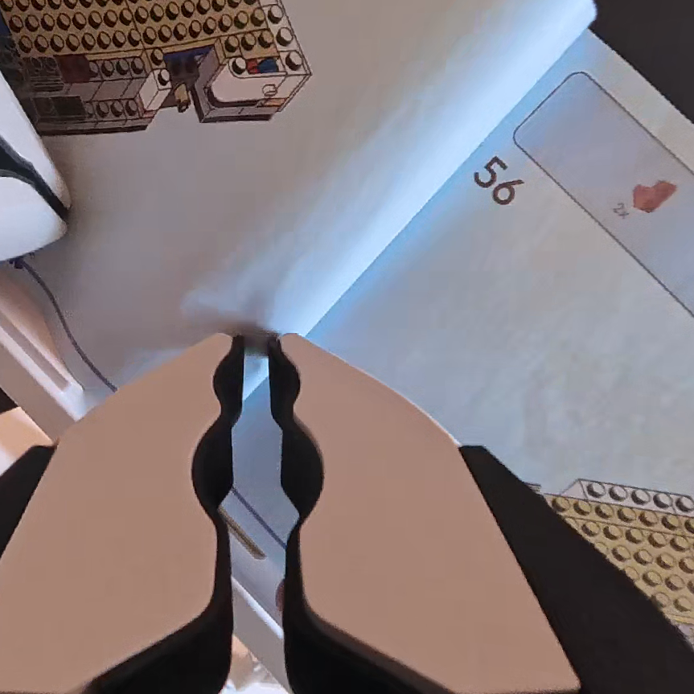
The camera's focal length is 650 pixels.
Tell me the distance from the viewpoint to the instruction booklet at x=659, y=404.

approx. 134 millimetres

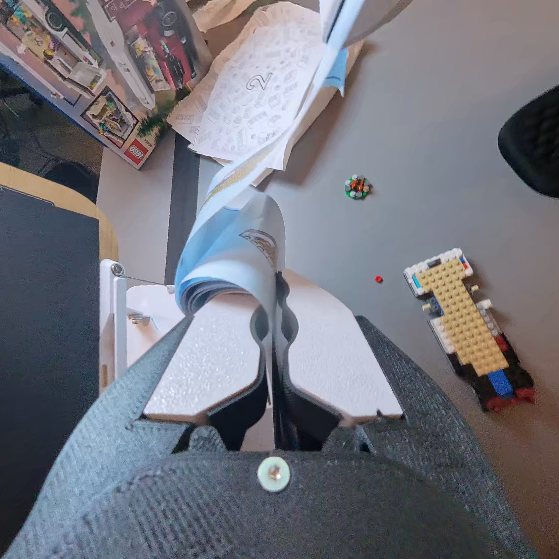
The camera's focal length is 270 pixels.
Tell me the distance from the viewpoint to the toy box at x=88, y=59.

approx. 328 millimetres

